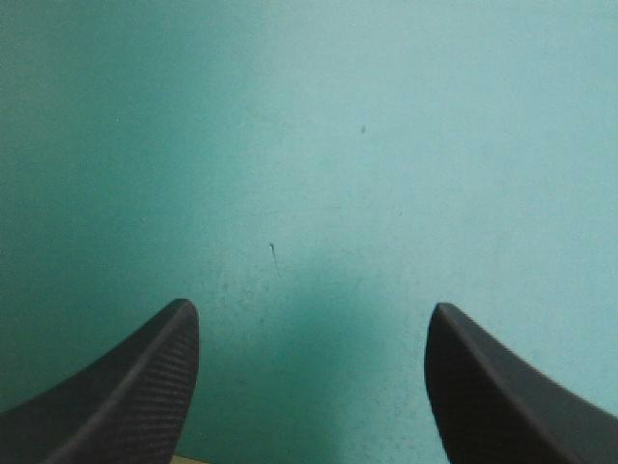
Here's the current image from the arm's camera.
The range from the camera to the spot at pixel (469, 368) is 9.4 centimeters.
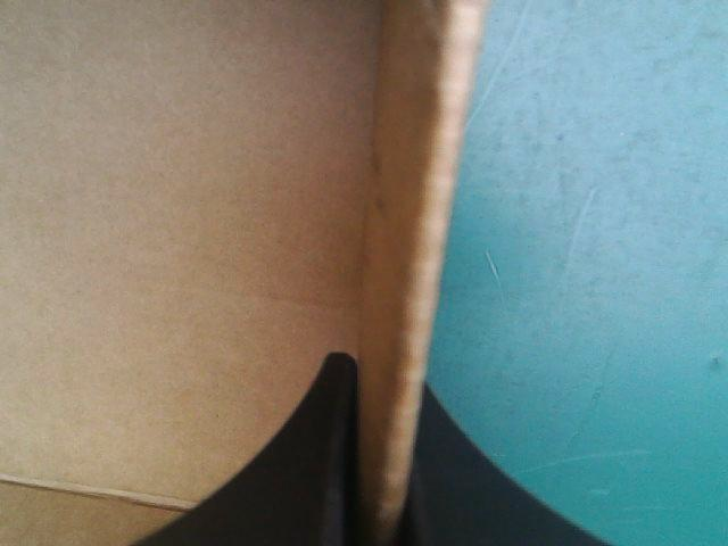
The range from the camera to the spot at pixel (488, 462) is 8.0 centimeters.
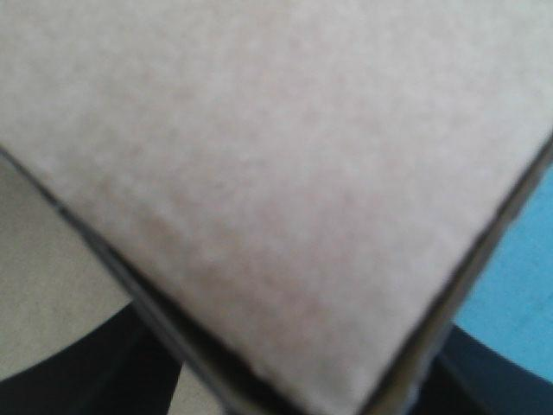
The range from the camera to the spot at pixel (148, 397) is 8.8 centimeters.
